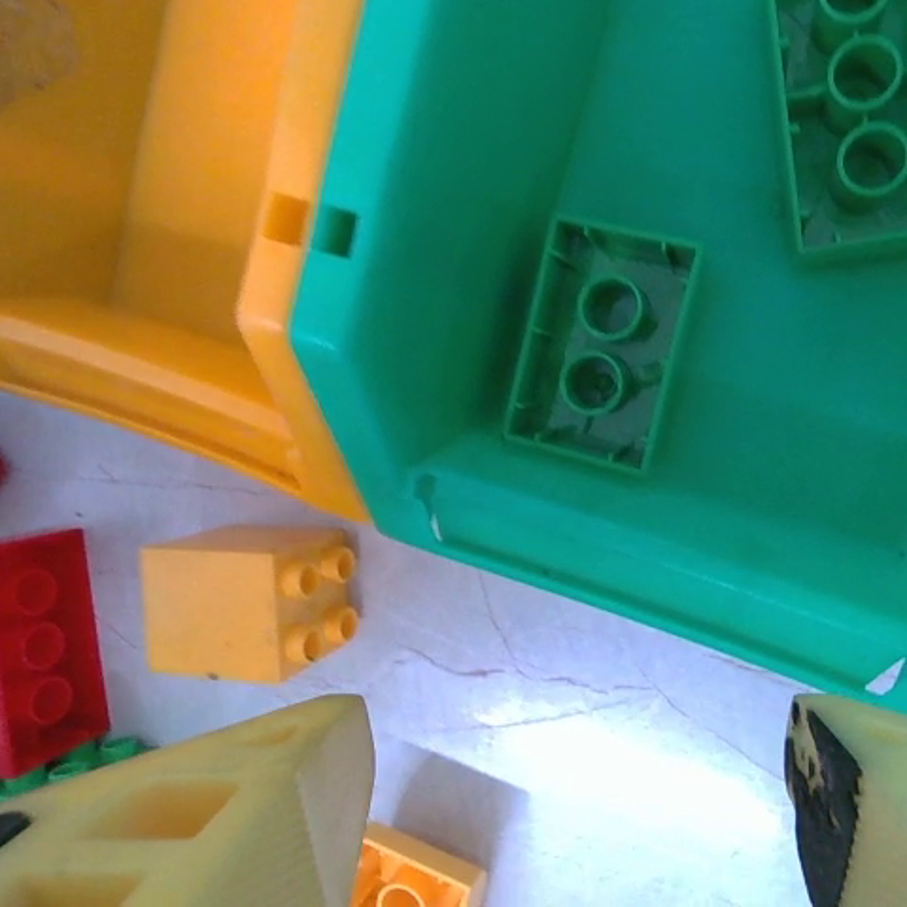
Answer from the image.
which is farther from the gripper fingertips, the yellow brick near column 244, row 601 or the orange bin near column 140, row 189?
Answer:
The orange bin
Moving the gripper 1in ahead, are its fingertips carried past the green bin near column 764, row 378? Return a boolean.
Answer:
False
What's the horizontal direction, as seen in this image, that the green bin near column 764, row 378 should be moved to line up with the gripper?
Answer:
Left
